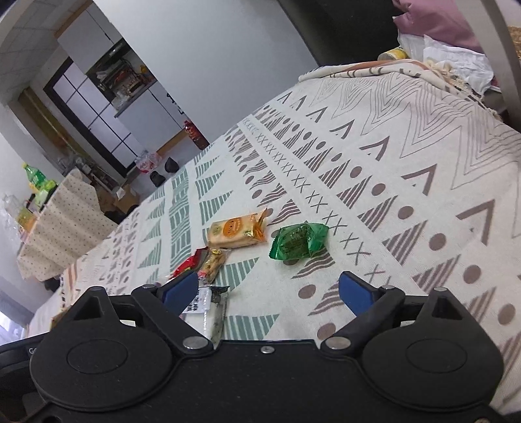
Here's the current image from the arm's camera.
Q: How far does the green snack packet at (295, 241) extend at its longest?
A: 5.3 cm
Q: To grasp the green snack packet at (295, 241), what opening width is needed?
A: 3.4 cm
